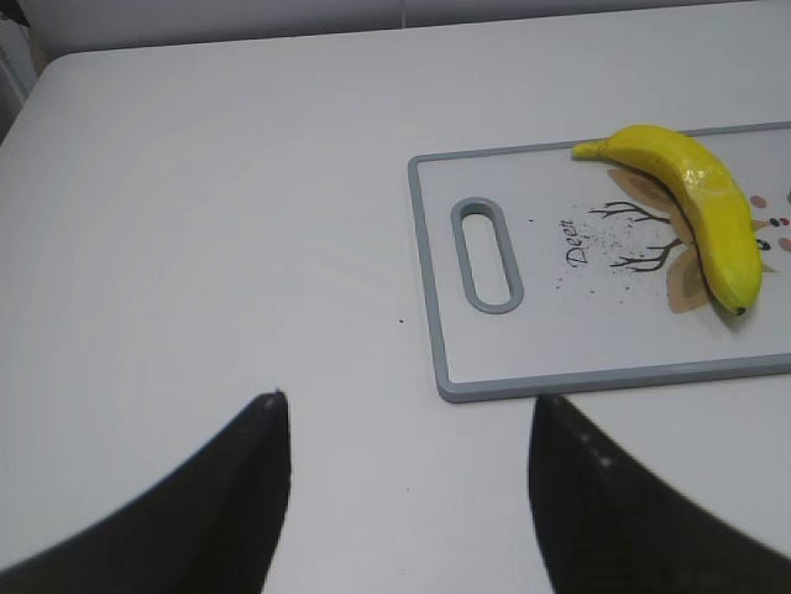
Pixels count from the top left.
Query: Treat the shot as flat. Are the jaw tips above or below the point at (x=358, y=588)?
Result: Above.
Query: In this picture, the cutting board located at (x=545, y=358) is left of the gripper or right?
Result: Right.
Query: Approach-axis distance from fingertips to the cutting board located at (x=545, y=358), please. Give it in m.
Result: 0.243m.
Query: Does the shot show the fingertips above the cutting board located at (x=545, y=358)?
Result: No.
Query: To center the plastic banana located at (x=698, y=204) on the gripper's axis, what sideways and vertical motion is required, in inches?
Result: Right by 8.1in / down by 1.1in.
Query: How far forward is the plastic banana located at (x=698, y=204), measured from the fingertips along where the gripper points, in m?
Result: 0.319m.
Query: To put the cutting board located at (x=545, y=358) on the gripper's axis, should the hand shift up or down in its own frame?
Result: Down.
